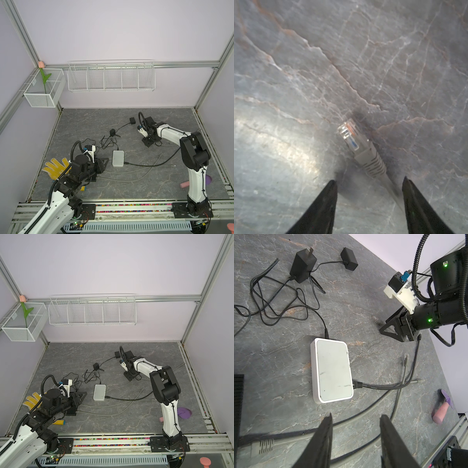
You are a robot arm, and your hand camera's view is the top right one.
Is the grey lead seen at 387,184 on the gripper's line, within 30 mm? (Y/N) -> Y
